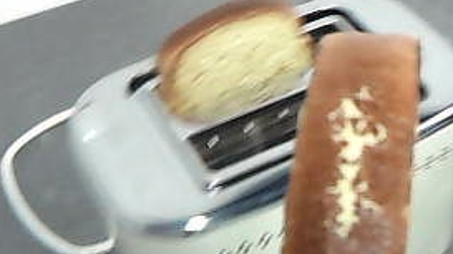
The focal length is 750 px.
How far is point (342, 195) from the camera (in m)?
0.093
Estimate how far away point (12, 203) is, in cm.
66.0
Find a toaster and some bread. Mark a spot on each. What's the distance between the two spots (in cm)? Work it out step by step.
Toaster: at (191, 195), depth ≈ 42.5 cm
Bread: at (243, 53), depth ≈ 48.0 cm
Offset in the image plane ≈ 8.9 cm
Depth offset = 48.0 − 42.5 = 5.5 cm
Distance = √(offset in the image plane² + depth offset²) = √(8.9² + 5.5²) = 10.5 cm
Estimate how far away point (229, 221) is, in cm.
42.0
